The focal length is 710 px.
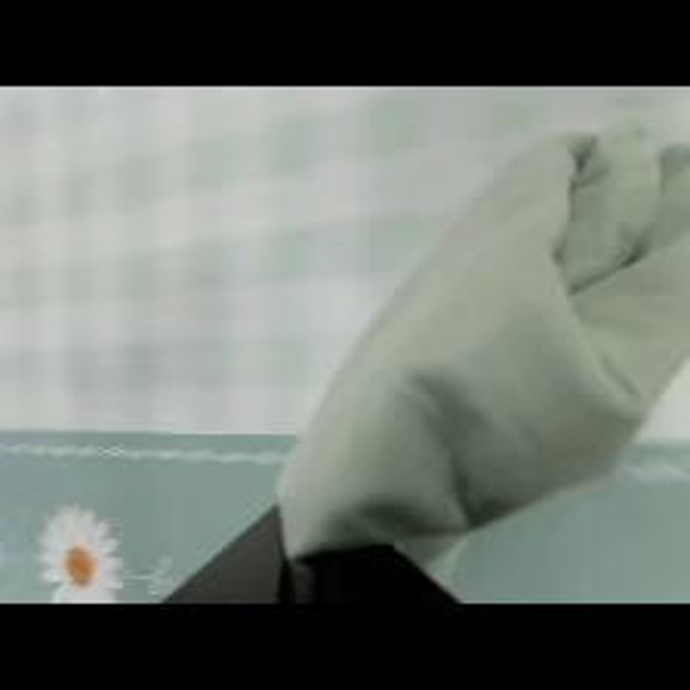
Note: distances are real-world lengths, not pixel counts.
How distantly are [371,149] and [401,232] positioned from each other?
0.207ft

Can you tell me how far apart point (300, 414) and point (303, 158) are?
0.632 ft

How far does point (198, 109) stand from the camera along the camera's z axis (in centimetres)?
57.3

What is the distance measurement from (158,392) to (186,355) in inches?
1.95

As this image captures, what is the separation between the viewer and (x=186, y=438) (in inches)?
24.45

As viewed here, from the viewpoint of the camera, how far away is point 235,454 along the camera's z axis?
0.590 metres

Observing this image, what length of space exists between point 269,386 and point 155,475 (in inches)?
6.42

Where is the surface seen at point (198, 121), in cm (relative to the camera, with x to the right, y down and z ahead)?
(-8.2, -21.3, 57.5)

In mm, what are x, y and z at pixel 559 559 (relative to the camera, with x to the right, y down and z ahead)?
(166, 112, 451)

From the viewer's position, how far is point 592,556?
0.440 m

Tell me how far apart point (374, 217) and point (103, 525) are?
16.03 inches

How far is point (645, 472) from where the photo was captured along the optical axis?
41.6 cm

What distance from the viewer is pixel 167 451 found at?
636 mm

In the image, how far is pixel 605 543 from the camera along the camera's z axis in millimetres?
434

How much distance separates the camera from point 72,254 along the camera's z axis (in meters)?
0.680

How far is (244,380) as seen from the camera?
0.573m

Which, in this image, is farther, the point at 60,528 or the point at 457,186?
the point at 60,528

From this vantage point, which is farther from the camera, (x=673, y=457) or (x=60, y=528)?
(x=60, y=528)

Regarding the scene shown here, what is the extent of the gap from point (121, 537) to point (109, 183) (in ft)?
1.092

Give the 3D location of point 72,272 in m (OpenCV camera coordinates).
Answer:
(-0.220, -0.107, 0.683)
